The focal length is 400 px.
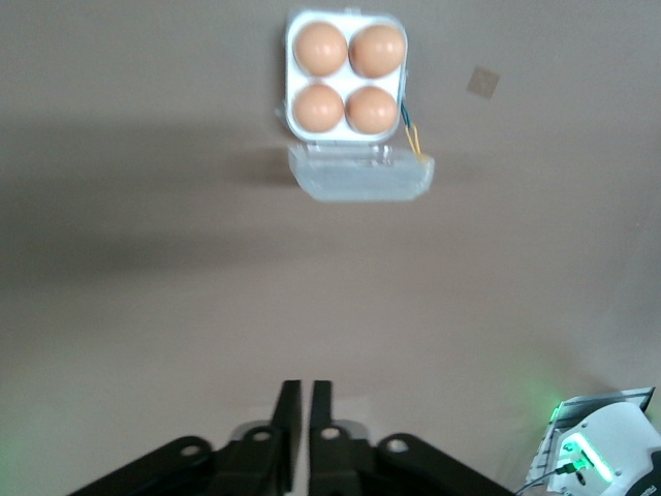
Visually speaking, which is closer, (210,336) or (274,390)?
(210,336)

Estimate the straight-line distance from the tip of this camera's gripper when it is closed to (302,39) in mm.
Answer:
266

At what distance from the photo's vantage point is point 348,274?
18.34 inches

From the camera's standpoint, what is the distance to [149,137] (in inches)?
14.12

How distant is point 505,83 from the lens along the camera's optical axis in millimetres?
401

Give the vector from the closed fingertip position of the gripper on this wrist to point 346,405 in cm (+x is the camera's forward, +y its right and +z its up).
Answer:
(39.7, 2.8, -15.3)

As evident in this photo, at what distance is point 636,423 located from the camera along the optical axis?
2.150ft

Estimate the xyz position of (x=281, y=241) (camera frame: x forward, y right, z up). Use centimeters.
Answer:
(43.0, -5.6, 1.2)

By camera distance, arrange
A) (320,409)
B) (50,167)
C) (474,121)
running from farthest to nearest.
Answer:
(474,121) → (50,167) → (320,409)

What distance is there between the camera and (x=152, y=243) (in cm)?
40.2

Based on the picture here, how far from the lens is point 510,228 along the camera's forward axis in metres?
0.483

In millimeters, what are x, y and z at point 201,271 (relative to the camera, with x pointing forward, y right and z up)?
(427, -141, -20)

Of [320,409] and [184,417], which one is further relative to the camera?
[184,417]

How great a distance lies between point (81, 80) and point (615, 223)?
2.002ft

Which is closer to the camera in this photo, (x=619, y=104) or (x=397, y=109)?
(x=397, y=109)

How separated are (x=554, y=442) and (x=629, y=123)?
54.4cm

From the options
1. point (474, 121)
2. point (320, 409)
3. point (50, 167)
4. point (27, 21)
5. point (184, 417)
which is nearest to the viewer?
point (320, 409)

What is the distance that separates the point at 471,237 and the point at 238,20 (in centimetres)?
33.4

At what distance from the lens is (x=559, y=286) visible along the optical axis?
21.35 inches

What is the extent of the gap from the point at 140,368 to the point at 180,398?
6.6 centimetres

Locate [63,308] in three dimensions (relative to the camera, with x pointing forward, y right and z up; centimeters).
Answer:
(41.3, -28.2, -5.8)

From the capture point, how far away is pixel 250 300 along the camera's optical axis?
454 mm

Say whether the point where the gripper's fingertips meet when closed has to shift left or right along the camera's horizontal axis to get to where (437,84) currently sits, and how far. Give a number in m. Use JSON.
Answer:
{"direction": "right", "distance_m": 0.111}

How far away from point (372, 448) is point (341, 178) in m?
0.189

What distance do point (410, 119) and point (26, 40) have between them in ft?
1.080

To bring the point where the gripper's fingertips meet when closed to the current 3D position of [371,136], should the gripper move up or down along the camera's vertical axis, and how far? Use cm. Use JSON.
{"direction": "up", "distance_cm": 16.3}

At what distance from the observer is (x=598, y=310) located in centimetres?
58.0
